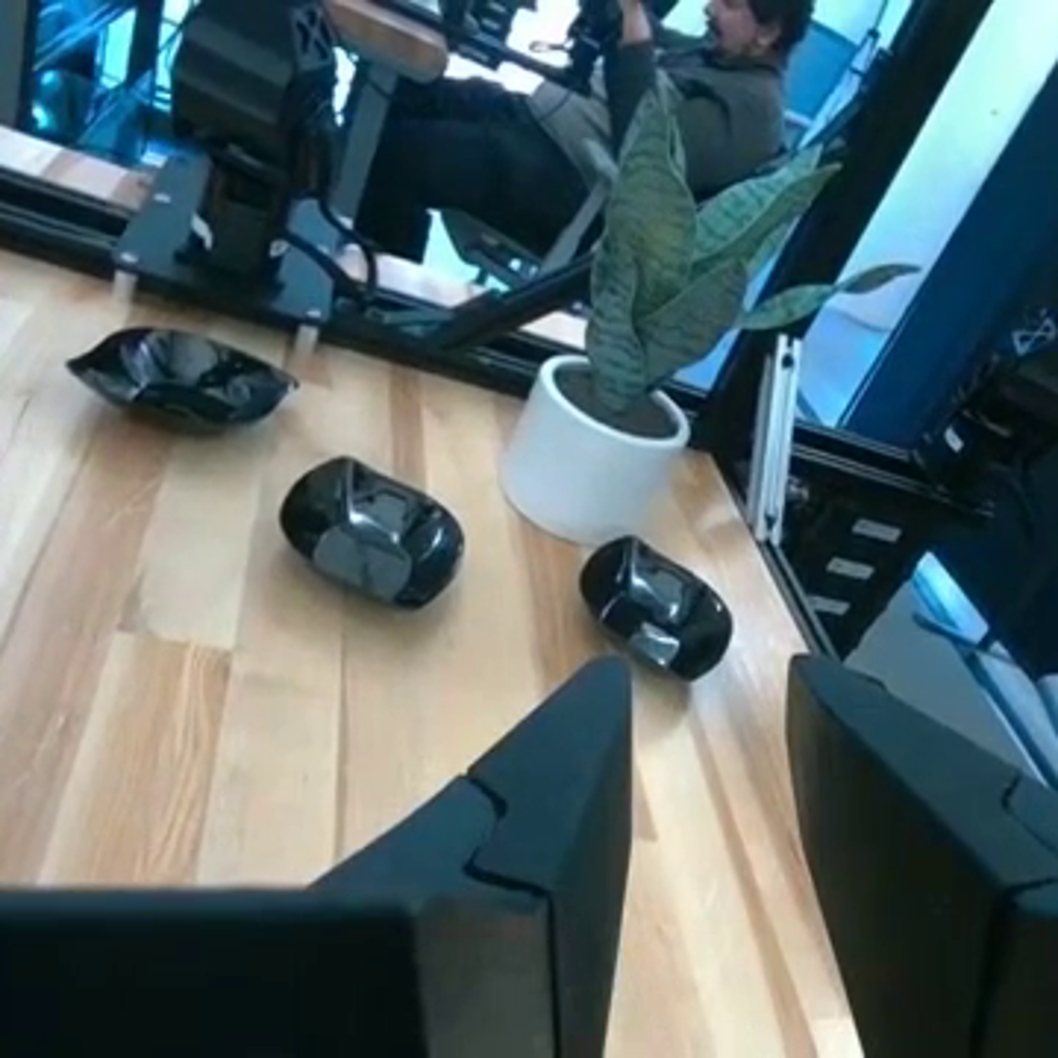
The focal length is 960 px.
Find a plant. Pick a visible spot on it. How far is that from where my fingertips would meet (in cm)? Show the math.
Where the fingertips would meet: pixel (718, 705), depth ≈ 11.0 cm
Plant: pixel (686, 251), depth ≈ 48.3 cm
Forward = object depth - fingertip depth = 48.3 - 11.0 = 37.3 cm
Right of the fingertips ≈ 1.9 cm
Down from the fingertips ≈ -16.5 cm
Total distance = √(forward² + right² + down²) = √(37.3² + 1.9² + (-16.5)²) = 40.8 cm
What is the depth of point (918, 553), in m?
0.836
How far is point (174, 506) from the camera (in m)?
0.437
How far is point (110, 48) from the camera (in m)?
2.468
